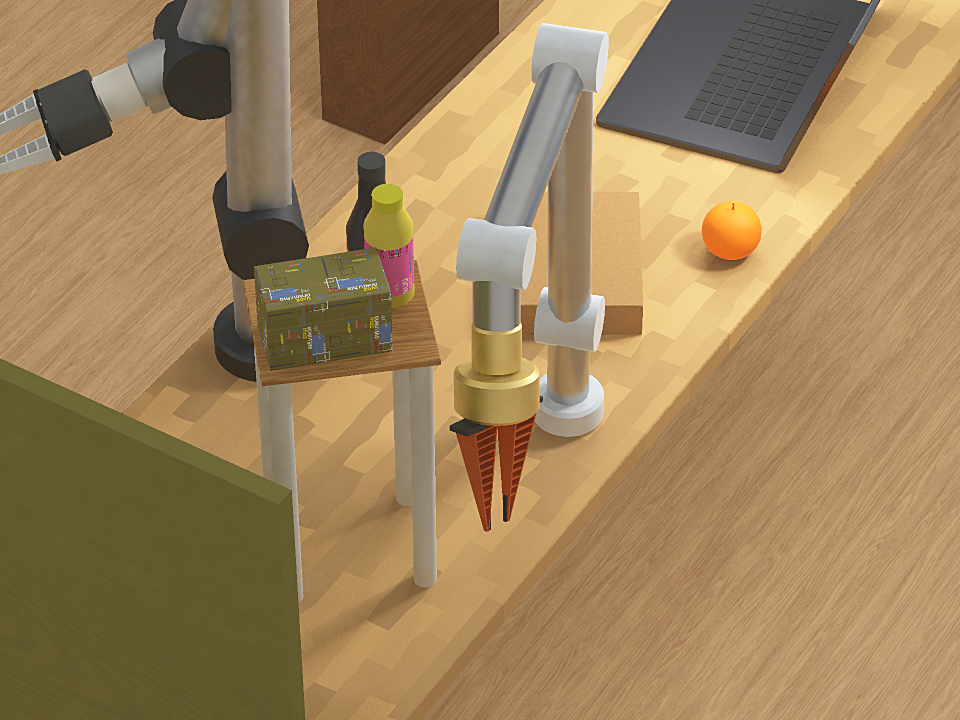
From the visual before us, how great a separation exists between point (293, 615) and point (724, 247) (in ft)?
3.243

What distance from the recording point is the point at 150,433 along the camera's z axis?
9.066ft

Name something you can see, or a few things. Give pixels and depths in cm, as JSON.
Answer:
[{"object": "bottle", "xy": [392, 241], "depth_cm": 306.1}]

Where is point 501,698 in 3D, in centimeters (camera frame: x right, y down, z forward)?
(2.9, 45.2, 427.1)

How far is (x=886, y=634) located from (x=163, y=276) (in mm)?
1277

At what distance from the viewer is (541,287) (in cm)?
355.5

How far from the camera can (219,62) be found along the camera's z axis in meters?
3.246

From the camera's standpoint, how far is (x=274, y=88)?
10.715 ft

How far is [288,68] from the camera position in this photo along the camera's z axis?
3273 mm

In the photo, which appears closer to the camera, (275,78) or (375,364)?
(375,364)

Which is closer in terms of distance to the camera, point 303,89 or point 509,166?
point 509,166

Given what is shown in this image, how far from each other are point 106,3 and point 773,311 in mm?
1333

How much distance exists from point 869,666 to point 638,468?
48.3 centimetres

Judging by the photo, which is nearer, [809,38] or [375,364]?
[375,364]

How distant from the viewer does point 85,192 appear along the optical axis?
16.568ft

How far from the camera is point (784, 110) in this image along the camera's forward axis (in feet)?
12.588

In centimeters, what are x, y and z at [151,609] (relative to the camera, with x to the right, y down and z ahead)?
(-29.9, 22.7, 290.6)

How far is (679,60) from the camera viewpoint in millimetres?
3911
